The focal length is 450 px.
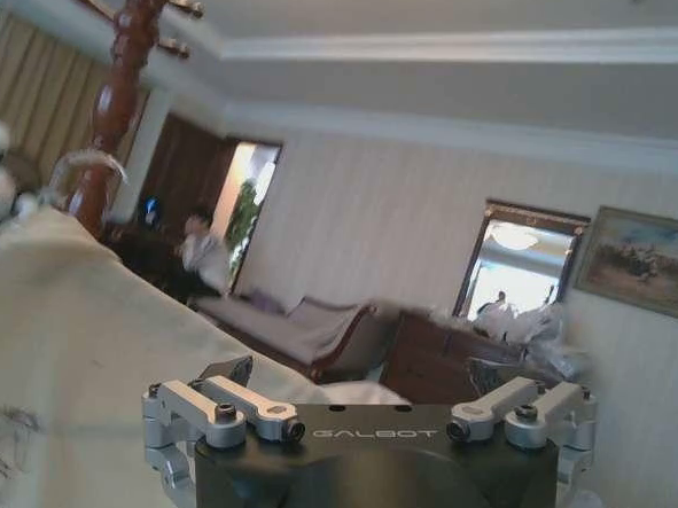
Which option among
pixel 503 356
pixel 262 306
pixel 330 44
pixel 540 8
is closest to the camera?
pixel 540 8

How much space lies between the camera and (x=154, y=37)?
0.936 m

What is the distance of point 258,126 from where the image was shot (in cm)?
520.1

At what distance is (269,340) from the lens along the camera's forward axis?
11.514ft

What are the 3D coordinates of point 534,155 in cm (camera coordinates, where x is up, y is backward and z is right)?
(76.4, -348.4, 150.9)

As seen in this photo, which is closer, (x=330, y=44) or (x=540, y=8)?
(x=540, y=8)

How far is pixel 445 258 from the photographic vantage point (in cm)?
368.9

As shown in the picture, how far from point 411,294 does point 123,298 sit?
3.550 m

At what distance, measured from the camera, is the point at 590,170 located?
3248 millimetres

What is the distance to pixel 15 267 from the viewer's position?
1.011 feet

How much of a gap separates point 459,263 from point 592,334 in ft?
3.507

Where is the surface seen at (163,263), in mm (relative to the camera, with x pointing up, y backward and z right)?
(-78, -3757, -1471)

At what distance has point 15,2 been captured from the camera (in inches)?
152.67

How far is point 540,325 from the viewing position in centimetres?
276.5

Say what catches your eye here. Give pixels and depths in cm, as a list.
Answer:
- cream cloth (46, 338): 30.2 cm

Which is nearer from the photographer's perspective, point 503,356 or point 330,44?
point 503,356

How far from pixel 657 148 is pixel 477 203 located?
4.081 ft

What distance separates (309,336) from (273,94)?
8.804 ft
